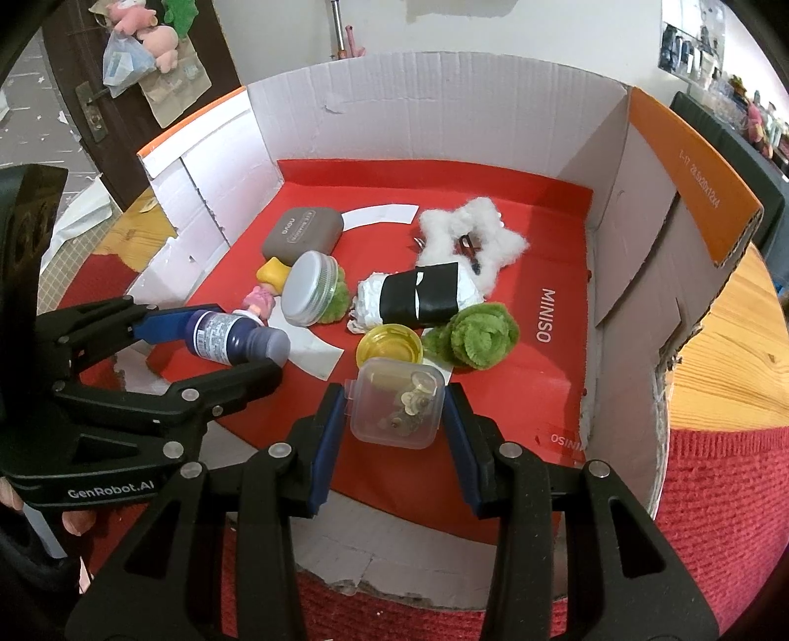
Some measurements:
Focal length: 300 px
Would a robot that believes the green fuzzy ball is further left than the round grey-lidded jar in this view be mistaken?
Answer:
yes
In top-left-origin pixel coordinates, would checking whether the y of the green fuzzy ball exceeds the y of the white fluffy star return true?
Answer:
yes
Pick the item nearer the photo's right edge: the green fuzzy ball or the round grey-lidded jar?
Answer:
the green fuzzy ball
